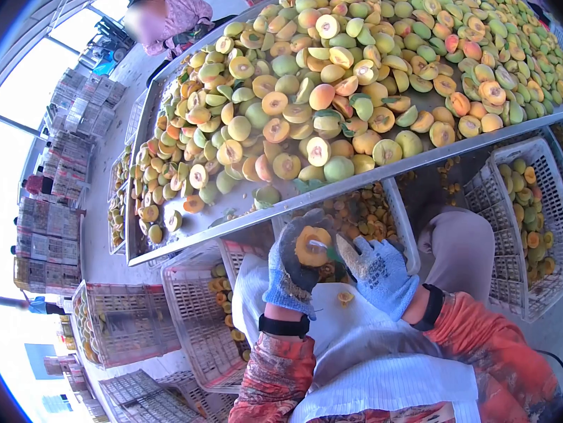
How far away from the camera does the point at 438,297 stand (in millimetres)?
214

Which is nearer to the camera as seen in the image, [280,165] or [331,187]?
[331,187]

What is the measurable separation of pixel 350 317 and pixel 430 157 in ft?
1.199

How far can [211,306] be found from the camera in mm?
881

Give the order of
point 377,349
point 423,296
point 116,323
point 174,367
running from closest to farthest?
point 423,296
point 377,349
point 116,323
point 174,367

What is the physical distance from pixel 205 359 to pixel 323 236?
2.508ft

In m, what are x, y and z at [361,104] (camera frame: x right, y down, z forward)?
(0.155, -0.212, 0.369)

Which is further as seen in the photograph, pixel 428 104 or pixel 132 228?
pixel 132 228

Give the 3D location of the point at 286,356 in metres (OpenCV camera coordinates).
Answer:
(0.004, 0.196, 0.245)

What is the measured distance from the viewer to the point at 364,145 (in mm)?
404

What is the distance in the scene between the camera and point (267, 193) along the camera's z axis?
1.548ft

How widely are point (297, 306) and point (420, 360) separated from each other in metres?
0.189

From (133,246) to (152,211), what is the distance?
20.8 centimetres

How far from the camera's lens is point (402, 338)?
0.893 feet

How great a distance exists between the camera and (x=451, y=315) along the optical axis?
7.45 inches

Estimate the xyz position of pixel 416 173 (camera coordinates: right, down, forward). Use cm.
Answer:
(54.8, -15.8, 74.5)

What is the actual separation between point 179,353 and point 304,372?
1297mm

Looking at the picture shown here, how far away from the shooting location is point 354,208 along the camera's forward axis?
63.1 centimetres

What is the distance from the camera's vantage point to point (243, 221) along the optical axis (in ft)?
1.527

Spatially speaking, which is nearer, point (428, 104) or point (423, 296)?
point (423, 296)

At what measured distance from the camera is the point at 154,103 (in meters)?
0.956

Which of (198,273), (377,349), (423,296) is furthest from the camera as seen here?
(198,273)

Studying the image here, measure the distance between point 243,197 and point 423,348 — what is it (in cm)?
50.7
